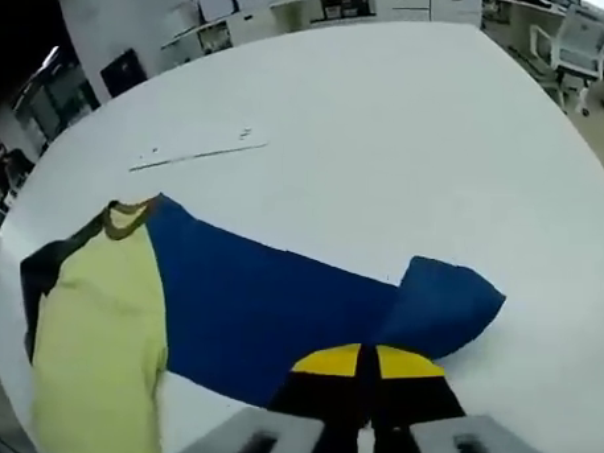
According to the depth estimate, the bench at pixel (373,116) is 33.6 centimeters from the camera.
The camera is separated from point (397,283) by 20.0 centimeters.
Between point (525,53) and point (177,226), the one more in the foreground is point (177,226).
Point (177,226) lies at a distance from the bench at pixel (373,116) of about 27.7 centimeters.
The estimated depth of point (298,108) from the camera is 39.5 centimeters.
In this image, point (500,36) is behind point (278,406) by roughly 213.8 centimeters.
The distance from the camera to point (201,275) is 24.7 centimeters.
